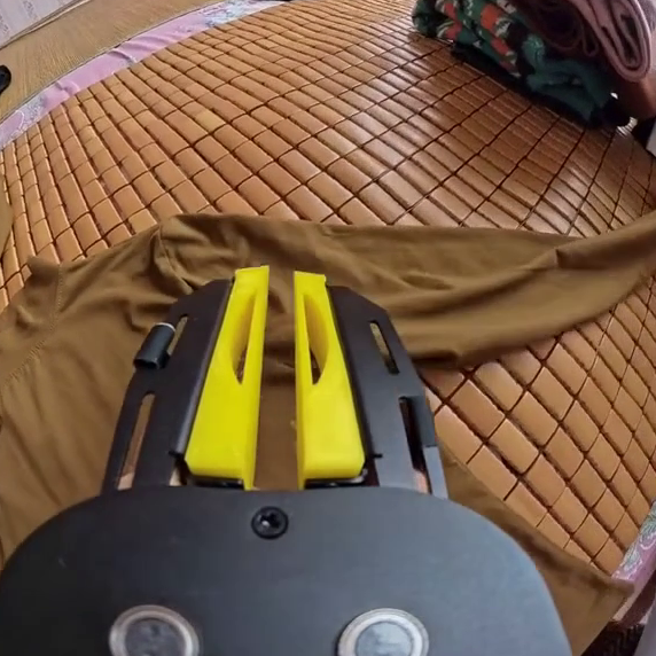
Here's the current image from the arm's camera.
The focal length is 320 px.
The range offset of the point at <267, 164> beyond the point at <504, 469> is 7 cm.
The segment joining the point at <504, 469> and the point at <549, 380> has a length of 7 cm.
The distance separating the point at <385, 212> and the point at <90, 434> is roughly 28 cm.
The camera is separated from the point at <90, 434> by 19 cm.
From the viewpoint of this photo, the point at <549, 380> is 21 cm away.
Going straight from the point at <267, 164> to the point at <149, 522> covers 28 cm.
The point at <385, 212> sits 25 cm from the camera.
